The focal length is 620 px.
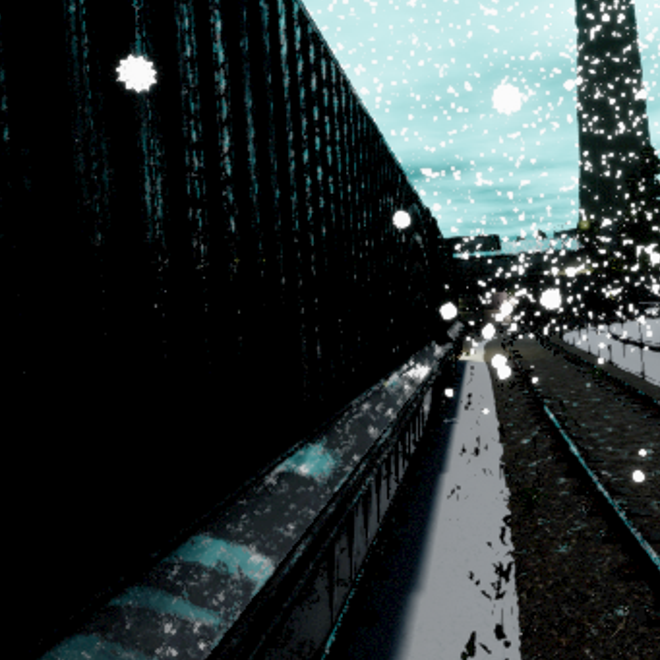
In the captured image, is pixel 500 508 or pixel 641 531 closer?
pixel 641 531

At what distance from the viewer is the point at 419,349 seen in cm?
859

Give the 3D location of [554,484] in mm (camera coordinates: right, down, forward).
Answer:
(2795, 1921, 7365)

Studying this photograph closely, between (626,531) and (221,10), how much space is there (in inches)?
207

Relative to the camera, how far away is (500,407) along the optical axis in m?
13.5

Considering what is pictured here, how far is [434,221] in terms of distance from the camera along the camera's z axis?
12393 mm

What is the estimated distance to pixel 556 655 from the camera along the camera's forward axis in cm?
400

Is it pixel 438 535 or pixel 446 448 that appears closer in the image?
pixel 438 535

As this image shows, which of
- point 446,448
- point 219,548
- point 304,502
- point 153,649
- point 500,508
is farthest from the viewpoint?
point 446,448

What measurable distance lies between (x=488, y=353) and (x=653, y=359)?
733 cm

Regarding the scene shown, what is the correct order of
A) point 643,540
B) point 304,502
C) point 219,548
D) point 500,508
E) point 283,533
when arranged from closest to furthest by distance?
point 219,548 < point 283,533 < point 304,502 < point 643,540 < point 500,508

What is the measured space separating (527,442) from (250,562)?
8567mm

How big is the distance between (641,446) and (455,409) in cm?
484

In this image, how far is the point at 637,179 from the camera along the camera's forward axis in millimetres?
72728

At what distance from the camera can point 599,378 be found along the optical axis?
15.6 meters

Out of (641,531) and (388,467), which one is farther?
(641,531)

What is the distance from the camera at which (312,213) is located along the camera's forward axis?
144 inches

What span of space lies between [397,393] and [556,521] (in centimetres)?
242

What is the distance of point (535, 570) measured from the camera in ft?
17.4

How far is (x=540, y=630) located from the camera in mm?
4354

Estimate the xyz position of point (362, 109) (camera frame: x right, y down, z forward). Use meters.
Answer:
(0.31, -1.90, 5.30)

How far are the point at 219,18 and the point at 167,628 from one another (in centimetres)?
207

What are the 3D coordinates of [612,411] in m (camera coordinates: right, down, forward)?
(5.60, 1.62, 11.54)
